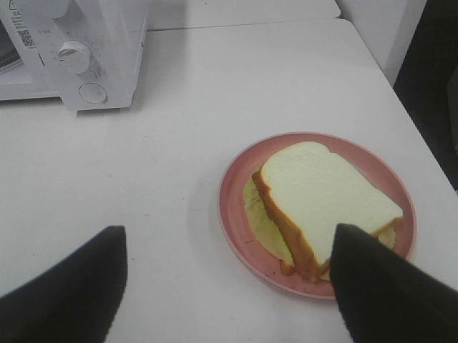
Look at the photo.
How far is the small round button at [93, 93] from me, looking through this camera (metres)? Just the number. 0.500
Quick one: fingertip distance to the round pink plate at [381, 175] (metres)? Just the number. 0.344
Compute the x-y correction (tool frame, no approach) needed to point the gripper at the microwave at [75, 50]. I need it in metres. 0.176 to the left, then 0.039 up
